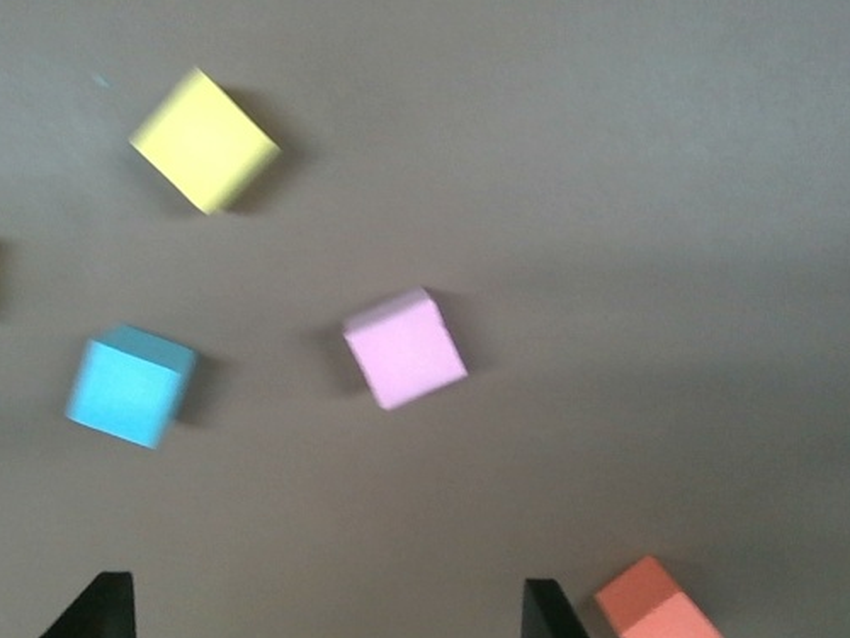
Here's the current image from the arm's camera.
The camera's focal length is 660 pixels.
Should the jaws be shifted right to match up with the pink block at (402,344)?
(1) Yes
(2) No

(1)

L/R offset to the light blue block at (133,371) from the tips?
(1) left: 15.4 cm
(2) right: 15.4 cm

(1)

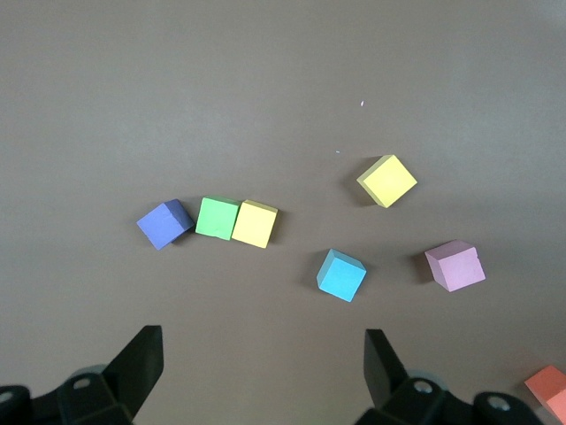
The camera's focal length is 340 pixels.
Should the jaws be shifted right to match up with the yellow cube at (387,181)?
(1) Yes
(2) No

(1)

L/R offset to the light blue block at (340,274) from the tips?
(1) left: 10.2 cm
(2) right: 10.2 cm

(2)

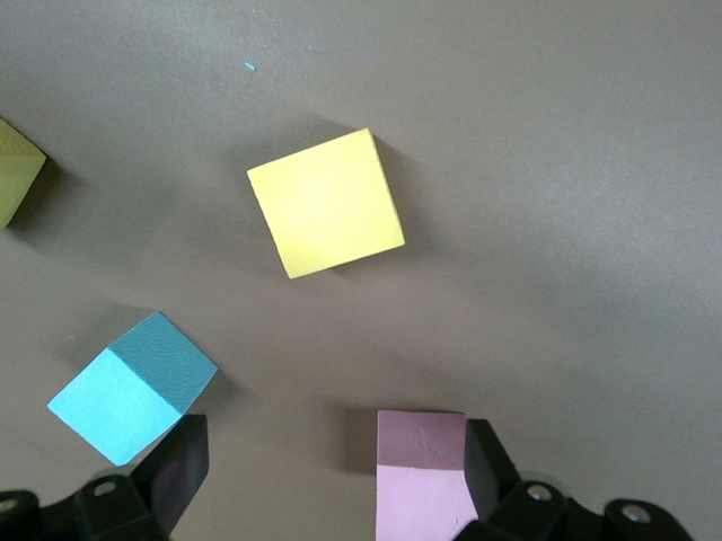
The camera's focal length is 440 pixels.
Should the jaws be shifted right to match up with the pink block at (424,504)?
(1) No
(2) Yes

(2)

L/R offset to the light blue block at (147,378) from the tips?
(1) left: 11.9 cm
(2) right: 11.9 cm

(1)

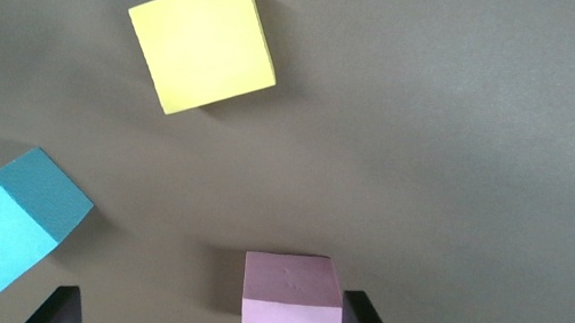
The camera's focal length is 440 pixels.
Should the jaws be shifted right to match up with the yellow block at (199,34)?
(1) Yes
(2) No

(2)

L/R offset to the pink block at (290,299) from the tips?
(1) left: 4.2 cm
(2) right: 4.2 cm

(2)

